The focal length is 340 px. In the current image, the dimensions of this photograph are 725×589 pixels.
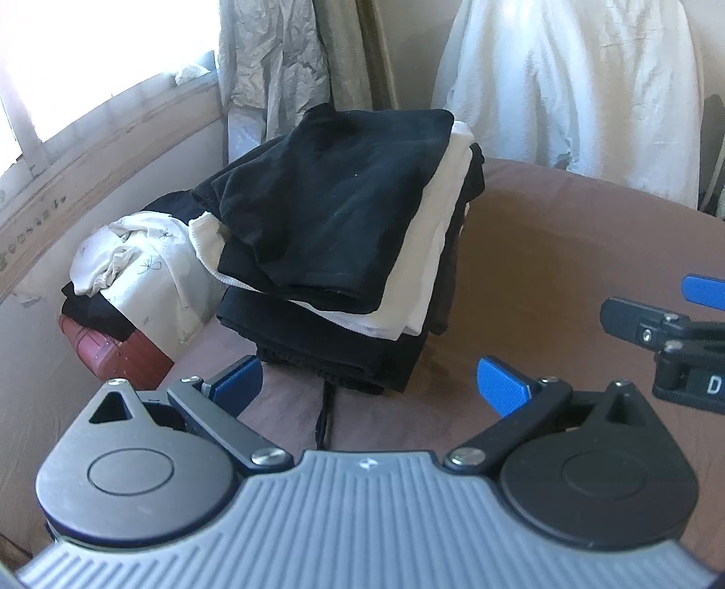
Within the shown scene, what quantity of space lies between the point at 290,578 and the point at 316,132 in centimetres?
41.9

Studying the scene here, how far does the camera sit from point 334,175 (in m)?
0.340

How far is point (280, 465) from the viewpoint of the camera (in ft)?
0.203

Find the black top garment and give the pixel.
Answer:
(335, 200)

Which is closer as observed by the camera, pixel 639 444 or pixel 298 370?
pixel 639 444

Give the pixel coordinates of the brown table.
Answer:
(567, 254)

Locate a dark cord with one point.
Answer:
[325, 419]

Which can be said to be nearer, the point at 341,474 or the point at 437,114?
the point at 341,474

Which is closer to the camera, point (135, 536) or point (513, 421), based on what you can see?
point (135, 536)

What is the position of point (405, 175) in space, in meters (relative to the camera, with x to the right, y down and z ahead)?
(0.039, -0.115, 0.310)

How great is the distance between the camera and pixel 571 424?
8.4 cm

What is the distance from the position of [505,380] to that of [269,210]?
27.2 centimetres

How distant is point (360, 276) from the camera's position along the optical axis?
0.271m

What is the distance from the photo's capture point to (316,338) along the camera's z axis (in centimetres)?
32.4

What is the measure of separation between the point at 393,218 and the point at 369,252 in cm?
4.0

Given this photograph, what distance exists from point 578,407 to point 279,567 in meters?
0.090

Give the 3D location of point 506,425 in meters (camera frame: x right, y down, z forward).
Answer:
(0.035, 0.032, 0.075)

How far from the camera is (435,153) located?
332 mm

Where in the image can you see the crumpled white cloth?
(136, 263)

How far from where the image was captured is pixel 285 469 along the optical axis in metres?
0.062

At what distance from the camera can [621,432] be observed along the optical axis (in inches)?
2.36
